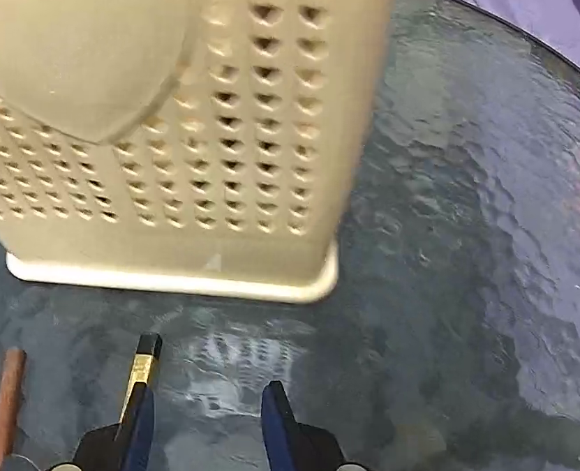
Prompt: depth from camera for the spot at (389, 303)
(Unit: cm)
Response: 15.8 cm

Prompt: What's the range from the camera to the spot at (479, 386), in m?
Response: 0.139 m

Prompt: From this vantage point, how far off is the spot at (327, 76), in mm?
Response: 84 mm

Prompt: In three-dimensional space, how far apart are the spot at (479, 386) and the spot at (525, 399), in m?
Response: 0.022 m

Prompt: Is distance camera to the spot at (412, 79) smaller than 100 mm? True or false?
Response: false

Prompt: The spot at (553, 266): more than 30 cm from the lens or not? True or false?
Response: false

